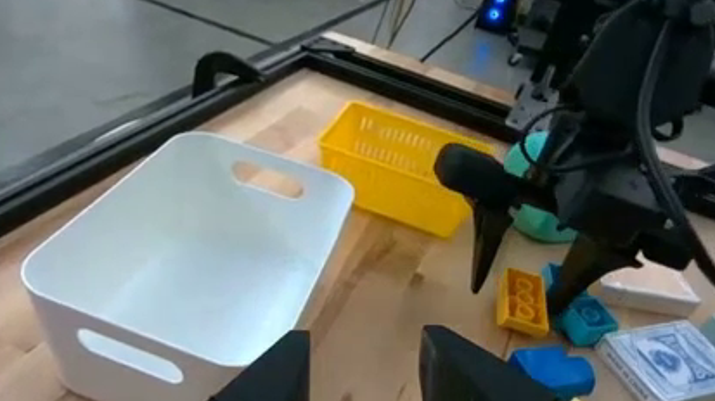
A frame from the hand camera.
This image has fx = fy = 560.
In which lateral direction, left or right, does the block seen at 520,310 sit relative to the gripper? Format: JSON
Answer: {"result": "right"}
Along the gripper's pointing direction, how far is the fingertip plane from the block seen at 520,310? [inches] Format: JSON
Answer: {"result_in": 11.3}
